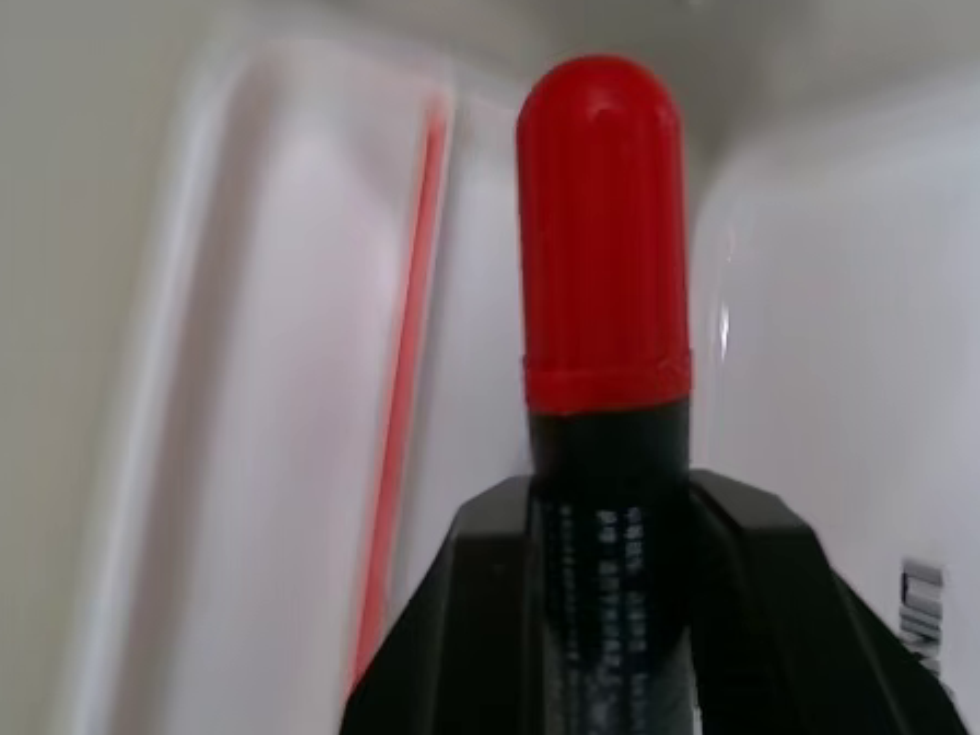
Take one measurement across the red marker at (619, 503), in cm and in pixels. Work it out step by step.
Actual size ≈ 1.6 cm
Opposite edges: (531, 506), (685, 501)
Size in pixels = √((685 − 531)² + (506 − 501)²) = 154 px
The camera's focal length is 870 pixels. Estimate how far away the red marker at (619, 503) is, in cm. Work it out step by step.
Distance from the camera = focal length × actual size / size in pixels = 870 × 1.6 / 154 = 9.0 cm
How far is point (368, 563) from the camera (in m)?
0.14
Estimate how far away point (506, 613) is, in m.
0.07
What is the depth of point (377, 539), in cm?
14.6
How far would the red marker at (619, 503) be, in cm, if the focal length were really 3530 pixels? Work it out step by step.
Distance from the camera = focal length × actual size / size in pixels = 3530 × 1.6 / 154 = 36.7 cm
